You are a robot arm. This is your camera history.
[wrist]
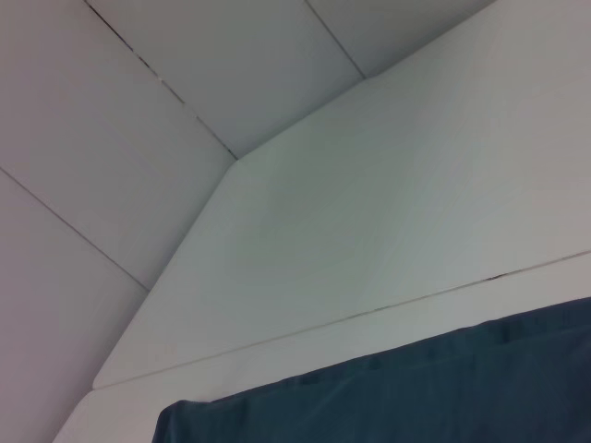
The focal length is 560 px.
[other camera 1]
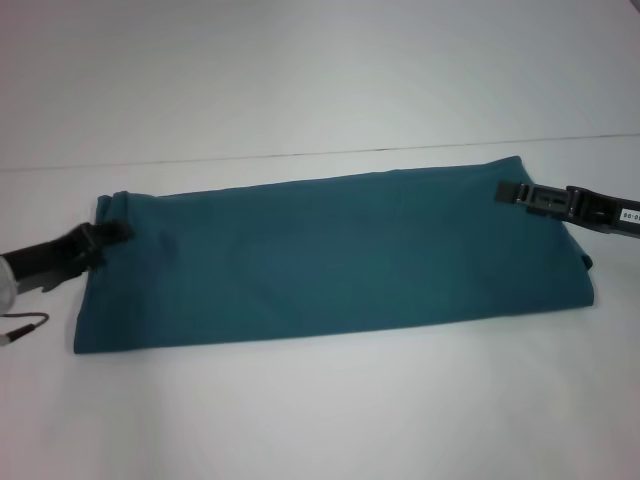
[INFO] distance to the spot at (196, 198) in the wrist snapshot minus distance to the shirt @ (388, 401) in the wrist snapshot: 76.1 cm
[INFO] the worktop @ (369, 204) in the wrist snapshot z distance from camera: 65.0 cm
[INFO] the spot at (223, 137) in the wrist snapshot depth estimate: 123.6 cm
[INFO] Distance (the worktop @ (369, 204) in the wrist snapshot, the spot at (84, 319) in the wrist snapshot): 55.4 cm
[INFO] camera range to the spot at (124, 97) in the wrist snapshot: 108.4 cm
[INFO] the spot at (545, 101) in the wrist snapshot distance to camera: 54.7 cm
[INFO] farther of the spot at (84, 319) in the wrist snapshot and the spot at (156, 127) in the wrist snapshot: The spot at (156, 127) in the wrist snapshot
